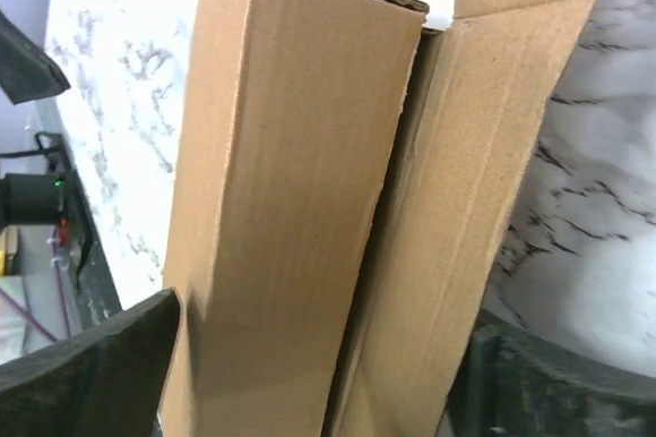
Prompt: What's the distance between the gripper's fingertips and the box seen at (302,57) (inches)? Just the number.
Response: 3.0

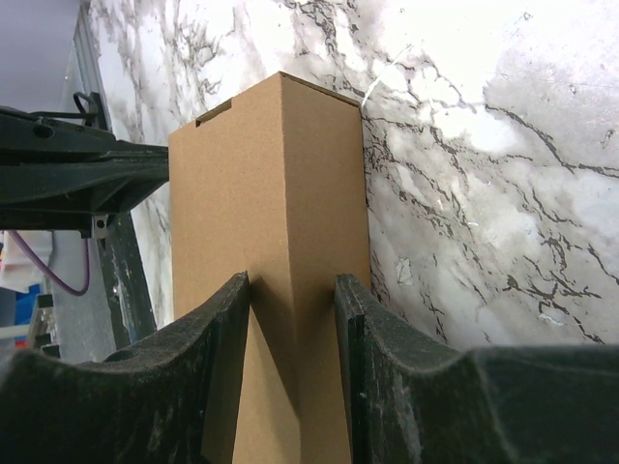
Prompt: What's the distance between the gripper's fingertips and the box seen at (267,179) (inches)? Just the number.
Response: 1.6

